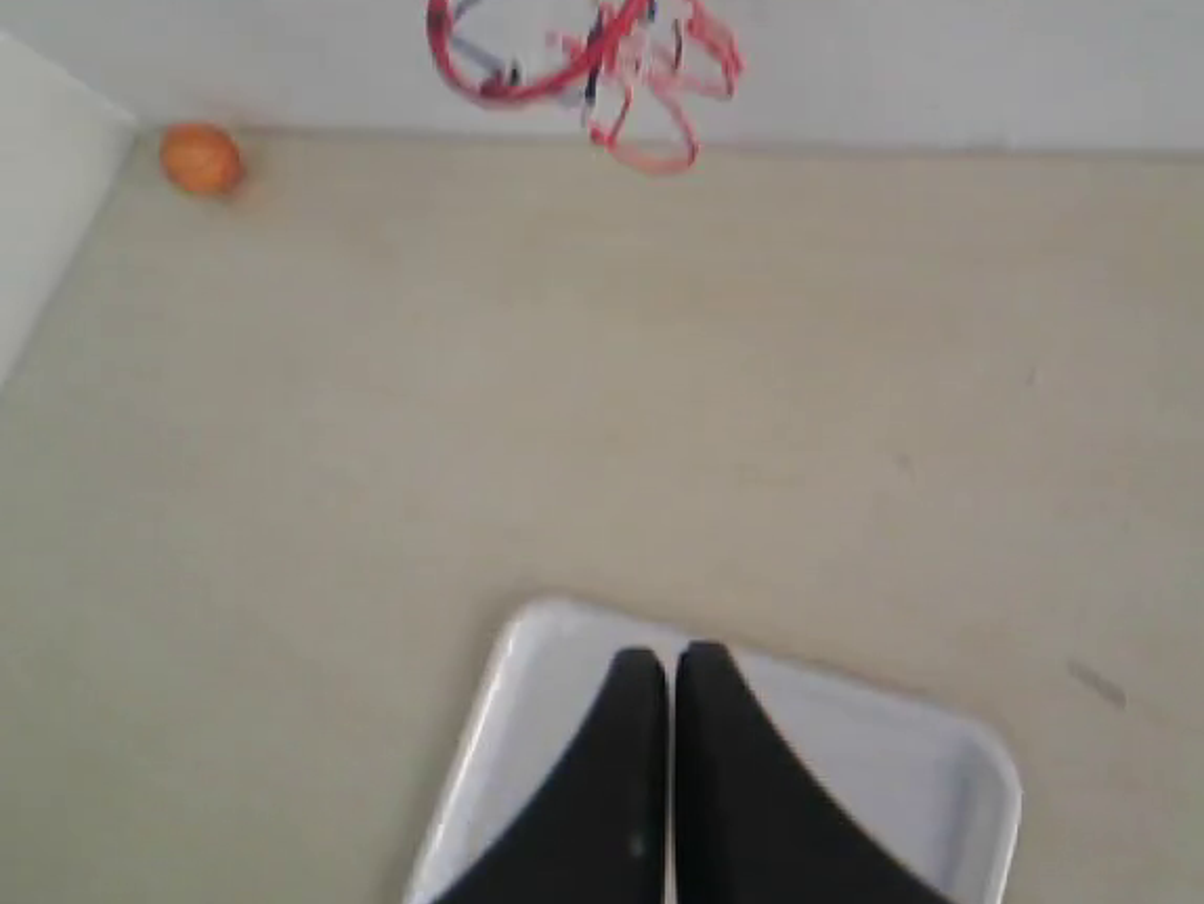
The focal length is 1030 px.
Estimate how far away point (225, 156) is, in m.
0.836
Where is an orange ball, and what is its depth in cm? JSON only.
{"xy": [198, 154], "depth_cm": 82.5}
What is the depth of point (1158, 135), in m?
0.431
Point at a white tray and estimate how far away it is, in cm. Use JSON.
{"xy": [926, 777], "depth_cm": 40.1}
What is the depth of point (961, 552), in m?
0.428
